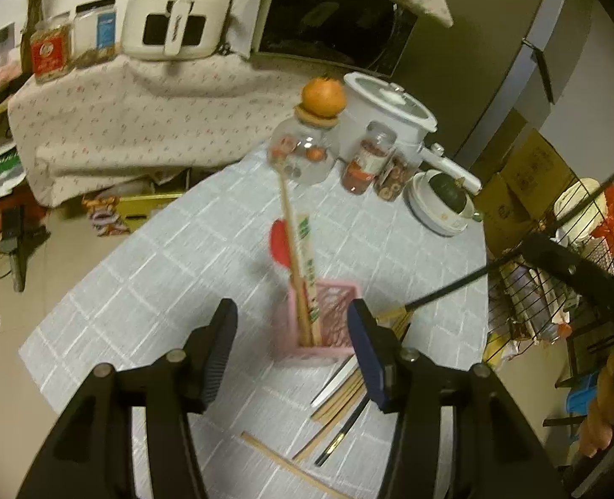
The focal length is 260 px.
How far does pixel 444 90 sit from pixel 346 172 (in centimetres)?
56.0

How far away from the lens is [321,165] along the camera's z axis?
1.587 feet

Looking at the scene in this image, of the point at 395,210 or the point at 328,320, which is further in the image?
the point at 395,210

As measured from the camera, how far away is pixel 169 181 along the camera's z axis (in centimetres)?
61.2

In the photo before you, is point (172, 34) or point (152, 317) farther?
point (172, 34)

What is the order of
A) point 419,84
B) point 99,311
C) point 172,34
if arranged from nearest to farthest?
point 99,311
point 172,34
point 419,84

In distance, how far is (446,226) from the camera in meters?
0.504

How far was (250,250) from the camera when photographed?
1.206ft

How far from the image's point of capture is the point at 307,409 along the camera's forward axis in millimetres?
267

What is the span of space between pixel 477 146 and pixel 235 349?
853 mm

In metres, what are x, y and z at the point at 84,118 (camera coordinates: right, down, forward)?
(-0.465, -0.274, 0.342)

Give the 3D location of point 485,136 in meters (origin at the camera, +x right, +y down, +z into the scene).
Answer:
(0.565, -0.342, 0.616)

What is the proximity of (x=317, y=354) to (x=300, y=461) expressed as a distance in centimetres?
15.1

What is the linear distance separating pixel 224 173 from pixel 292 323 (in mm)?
326

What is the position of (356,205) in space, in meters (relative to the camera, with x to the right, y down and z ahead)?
(0.097, -0.085, 0.501)

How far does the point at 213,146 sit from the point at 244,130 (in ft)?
0.309

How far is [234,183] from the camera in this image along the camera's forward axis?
0.432m

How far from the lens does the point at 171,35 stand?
30.0 centimetres

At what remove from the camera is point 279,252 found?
0.221 metres

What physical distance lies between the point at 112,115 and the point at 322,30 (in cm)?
50.3

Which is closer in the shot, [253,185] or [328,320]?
[328,320]

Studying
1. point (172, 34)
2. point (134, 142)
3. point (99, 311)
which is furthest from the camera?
point (134, 142)

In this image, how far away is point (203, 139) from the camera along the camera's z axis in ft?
1.834
